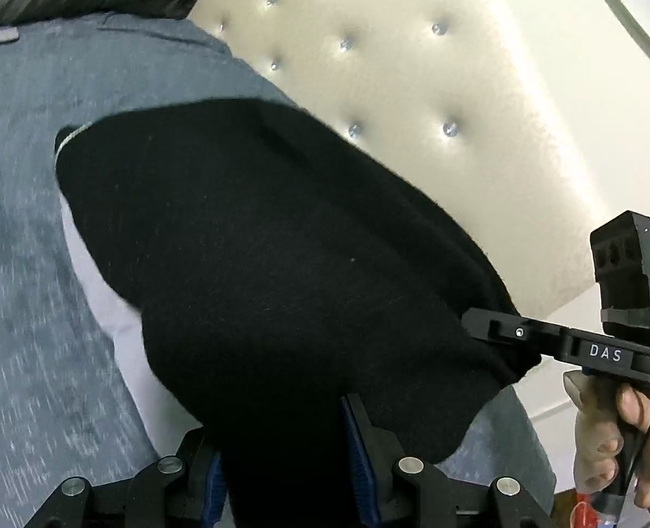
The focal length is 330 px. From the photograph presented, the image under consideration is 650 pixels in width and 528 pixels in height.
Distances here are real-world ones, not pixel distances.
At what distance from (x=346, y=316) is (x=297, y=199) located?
7.5cm

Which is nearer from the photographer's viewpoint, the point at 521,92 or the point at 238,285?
the point at 238,285

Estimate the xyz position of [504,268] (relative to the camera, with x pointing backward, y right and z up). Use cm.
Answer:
(-36.3, 21.7, 0.2)

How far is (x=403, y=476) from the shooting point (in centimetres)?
6.5

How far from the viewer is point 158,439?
13.6 centimetres

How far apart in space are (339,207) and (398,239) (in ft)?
0.127

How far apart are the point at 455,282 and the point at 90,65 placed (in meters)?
0.530

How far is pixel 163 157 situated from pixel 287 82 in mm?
384

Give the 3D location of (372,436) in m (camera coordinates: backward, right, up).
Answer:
(-0.083, 0.014, -0.047)

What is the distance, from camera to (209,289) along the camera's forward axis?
13.3 centimetres

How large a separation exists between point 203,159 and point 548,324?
22.0cm

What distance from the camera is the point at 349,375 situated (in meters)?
0.124

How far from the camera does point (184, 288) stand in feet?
0.436

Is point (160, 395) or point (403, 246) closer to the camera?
point (160, 395)

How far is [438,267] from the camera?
19.1cm

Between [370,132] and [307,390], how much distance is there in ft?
1.282

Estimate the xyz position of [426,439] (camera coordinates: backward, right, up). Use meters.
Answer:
(-0.128, 0.047, -0.075)

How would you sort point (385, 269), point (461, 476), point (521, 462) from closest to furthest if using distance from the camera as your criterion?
point (385, 269)
point (461, 476)
point (521, 462)

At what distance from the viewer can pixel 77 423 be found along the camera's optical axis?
128mm

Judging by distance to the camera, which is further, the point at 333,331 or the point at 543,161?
the point at 543,161

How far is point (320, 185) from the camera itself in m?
0.198

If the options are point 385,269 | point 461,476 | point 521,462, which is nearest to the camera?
point 385,269

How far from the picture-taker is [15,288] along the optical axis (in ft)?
0.492
